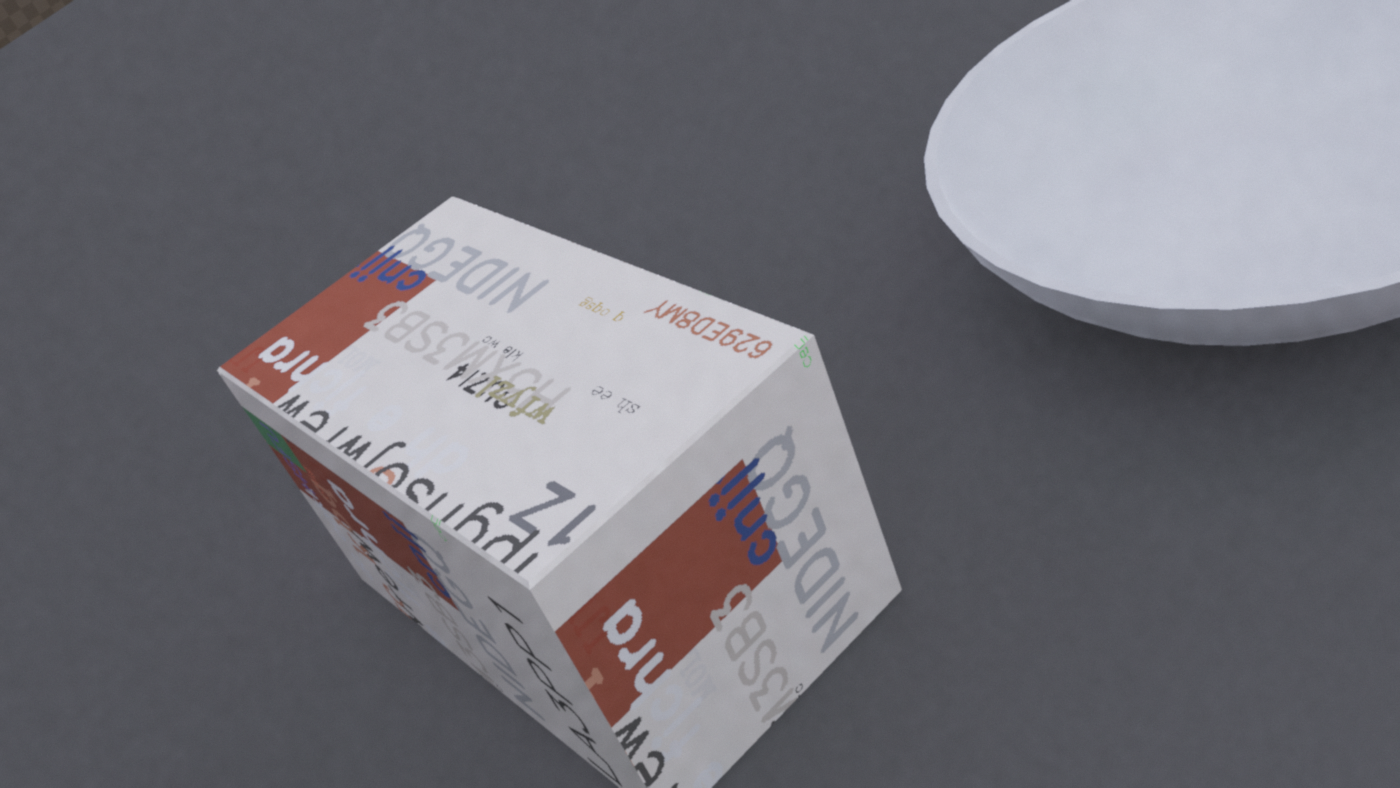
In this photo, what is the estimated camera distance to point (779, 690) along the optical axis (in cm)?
28.3

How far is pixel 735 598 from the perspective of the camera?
0.266 metres

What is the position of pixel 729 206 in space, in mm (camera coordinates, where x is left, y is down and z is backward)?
(-9, -58, -441)

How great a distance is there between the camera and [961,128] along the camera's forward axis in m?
0.369

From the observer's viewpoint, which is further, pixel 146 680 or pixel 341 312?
pixel 146 680

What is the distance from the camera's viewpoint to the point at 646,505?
24.3 cm

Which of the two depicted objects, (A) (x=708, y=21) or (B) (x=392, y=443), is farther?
(A) (x=708, y=21)

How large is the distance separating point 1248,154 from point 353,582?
0.257 m

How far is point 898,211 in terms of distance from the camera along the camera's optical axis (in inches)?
16.10

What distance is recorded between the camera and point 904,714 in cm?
27.8

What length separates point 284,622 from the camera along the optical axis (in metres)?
0.358

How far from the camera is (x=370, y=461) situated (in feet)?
0.888

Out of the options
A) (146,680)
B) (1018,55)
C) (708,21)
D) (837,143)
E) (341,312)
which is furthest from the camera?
(708,21)

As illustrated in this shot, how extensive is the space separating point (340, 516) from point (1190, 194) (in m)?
0.227

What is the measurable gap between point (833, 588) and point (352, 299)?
0.127 m

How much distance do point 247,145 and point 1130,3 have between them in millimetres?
375

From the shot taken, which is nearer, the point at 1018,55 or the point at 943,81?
the point at 1018,55

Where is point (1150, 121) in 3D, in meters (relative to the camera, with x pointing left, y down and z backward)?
(-0.123, -0.074, -0.387)

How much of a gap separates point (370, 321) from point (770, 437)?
0.102 m

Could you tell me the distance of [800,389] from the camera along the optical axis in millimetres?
260

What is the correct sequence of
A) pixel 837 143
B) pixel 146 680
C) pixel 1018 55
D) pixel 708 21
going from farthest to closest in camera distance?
1. pixel 708 21
2. pixel 837 143
3. pixel 1018 55
4. pixel 146 680

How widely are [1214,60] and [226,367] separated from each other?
270 millimetres

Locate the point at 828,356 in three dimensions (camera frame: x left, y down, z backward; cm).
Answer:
(-3.4, -1.0, -36.9)
